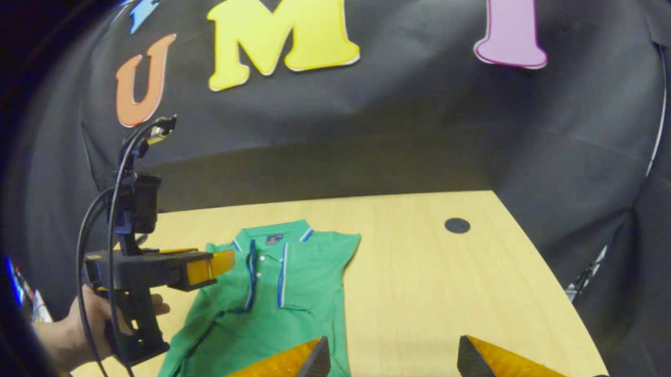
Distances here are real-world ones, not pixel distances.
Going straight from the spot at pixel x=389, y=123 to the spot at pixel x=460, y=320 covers forty-one centimetres.
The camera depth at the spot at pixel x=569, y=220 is forty-three centimetres.
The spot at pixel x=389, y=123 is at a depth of fifty centimetres.
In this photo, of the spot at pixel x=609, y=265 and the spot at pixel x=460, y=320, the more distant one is the spot at pixel x=609, y=265.
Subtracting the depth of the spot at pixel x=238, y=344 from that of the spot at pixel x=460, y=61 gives ten centimetres.
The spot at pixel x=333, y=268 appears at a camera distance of forty-one centimetres.
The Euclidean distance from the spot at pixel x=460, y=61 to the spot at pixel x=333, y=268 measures forty-seven centimetres.
